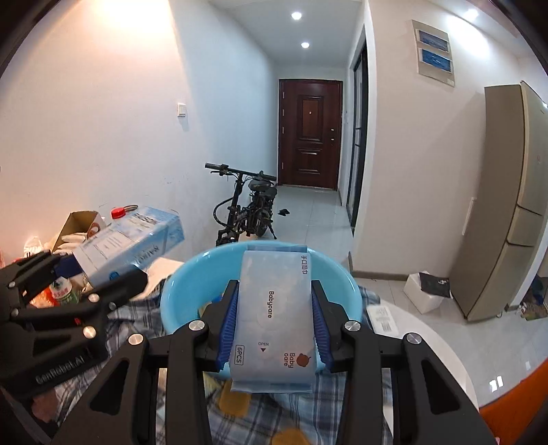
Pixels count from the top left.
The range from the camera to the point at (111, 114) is 0.64 m.
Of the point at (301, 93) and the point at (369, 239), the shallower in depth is the point at (369, 239).
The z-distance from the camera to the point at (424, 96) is 0.91 m.
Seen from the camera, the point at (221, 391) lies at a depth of 0.24 m.
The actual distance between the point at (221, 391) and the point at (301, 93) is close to 4.12 m.
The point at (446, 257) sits 1.32 m from the camera.
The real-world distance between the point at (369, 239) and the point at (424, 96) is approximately 1.15 m.
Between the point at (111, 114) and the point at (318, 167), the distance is 3.59 m.
